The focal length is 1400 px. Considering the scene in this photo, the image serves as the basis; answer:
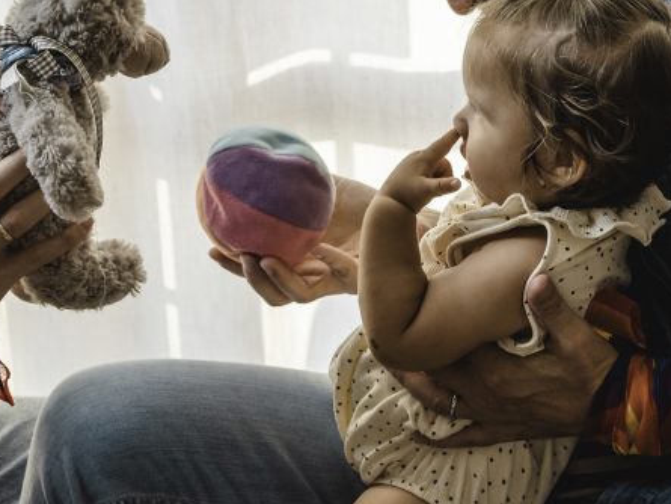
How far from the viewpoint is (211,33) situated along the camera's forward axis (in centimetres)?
178

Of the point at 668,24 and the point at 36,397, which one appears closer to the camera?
the point at 668,24

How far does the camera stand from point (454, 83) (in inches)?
68.4

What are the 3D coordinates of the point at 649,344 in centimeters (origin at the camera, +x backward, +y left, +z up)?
(-124, -27, -8)

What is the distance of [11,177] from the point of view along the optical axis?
1153 mm

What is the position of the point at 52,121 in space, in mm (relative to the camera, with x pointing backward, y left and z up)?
(-1114, 227, 104)

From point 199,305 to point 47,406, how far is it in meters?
0.56

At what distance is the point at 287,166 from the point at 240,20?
0.51 metres

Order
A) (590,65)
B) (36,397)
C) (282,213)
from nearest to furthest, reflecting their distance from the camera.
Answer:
1. (590,65)
2. (282,213)
3. (36,397)

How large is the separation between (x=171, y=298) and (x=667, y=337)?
0.87 meters

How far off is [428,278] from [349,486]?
23 centimetres

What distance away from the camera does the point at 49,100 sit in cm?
113

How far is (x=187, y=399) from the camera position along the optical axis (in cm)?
135

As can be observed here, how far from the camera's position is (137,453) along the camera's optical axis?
130 cm

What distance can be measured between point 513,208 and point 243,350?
784 millimetres

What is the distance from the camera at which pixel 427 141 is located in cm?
178

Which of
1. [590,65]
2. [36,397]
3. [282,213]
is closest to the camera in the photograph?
[590,65]

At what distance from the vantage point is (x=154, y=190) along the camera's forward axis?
1886 millimetres

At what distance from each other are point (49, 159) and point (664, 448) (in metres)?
0.55

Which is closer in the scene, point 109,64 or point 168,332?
point 109,64

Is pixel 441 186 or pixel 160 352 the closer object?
pixel 441 186

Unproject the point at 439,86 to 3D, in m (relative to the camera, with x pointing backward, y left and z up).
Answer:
(-1.75, -0.13, 0.20)

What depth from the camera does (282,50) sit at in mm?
1784
